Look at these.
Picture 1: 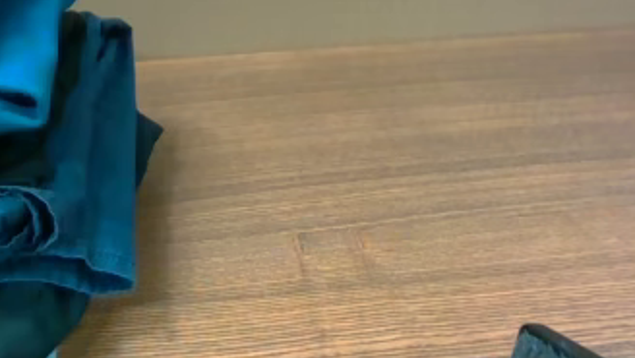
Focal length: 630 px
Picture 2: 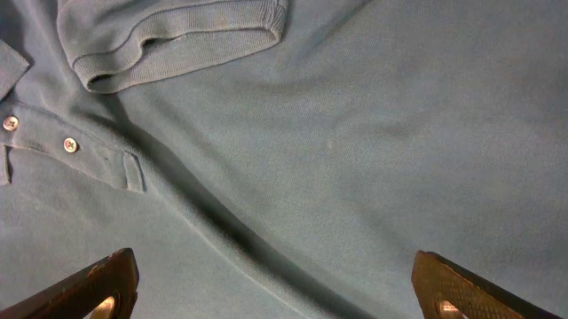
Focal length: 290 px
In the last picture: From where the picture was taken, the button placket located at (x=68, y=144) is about 236 mm away.
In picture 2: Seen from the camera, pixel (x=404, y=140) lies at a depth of 197 mm.
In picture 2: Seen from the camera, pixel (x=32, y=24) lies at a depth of 238 mm.
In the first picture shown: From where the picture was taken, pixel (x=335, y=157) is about 460 mm away.
